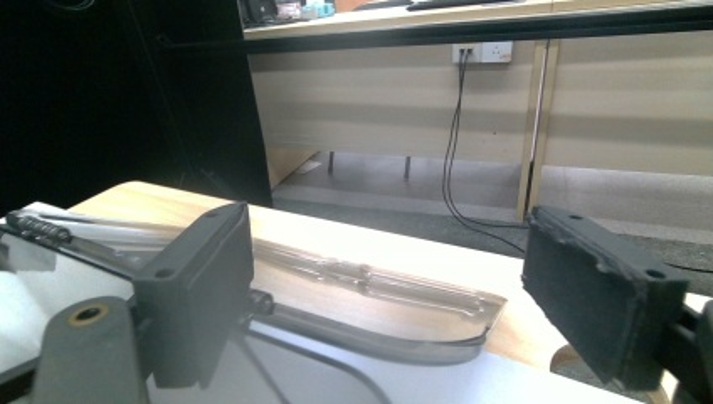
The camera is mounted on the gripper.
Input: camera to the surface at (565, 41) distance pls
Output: 1.018 meters
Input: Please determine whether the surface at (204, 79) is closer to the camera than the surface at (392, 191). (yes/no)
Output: Yes
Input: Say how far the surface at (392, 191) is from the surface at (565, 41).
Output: 0.892 meters
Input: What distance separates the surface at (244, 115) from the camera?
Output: 1.189 meters
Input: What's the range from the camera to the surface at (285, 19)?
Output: 1.651 meters
